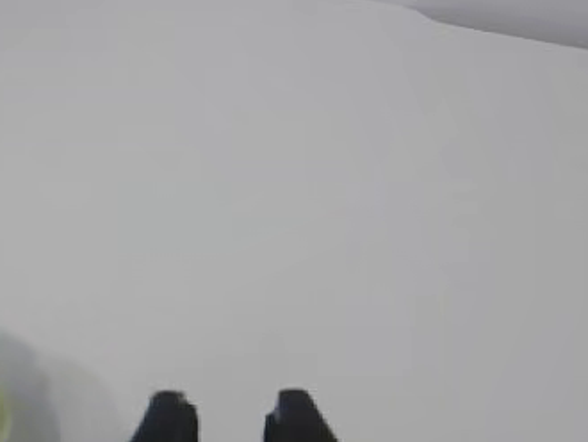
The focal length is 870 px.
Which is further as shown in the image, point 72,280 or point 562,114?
point 562,114

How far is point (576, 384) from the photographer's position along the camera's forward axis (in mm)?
410

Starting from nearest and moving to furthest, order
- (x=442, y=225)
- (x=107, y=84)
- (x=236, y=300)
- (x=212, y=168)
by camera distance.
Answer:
(x=236, y=300)
(x=442, y=225)
(x=212, y=168)
(x=107, y=84)

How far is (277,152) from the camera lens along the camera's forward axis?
60.6cm

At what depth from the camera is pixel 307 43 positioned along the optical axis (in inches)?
30.63

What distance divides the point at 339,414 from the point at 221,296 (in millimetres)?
106

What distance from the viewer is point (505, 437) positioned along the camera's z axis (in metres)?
0.381

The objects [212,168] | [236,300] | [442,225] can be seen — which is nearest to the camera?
[236,300]

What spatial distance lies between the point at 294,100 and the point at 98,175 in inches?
6.83

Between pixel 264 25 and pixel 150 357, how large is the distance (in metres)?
0.468

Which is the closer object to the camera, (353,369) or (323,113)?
(353,369)

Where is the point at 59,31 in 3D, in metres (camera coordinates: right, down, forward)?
(-0.224, -0.182, 0.828)

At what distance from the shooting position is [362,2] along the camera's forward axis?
862mm

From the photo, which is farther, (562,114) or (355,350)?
(562,114)

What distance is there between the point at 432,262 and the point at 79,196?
0.755ft

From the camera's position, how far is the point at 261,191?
562mm

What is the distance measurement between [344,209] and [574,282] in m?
0.140

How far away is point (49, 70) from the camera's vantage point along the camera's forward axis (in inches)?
29.42

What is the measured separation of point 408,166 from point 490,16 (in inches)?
10.86

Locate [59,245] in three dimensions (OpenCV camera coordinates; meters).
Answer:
(-0.140, 0.014, 0.515)

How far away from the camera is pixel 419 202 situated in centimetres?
54.7

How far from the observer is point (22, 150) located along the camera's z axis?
24.37 inches

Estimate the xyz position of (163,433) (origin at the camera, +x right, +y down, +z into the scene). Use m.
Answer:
(-0.015, 0.025, 0.101)
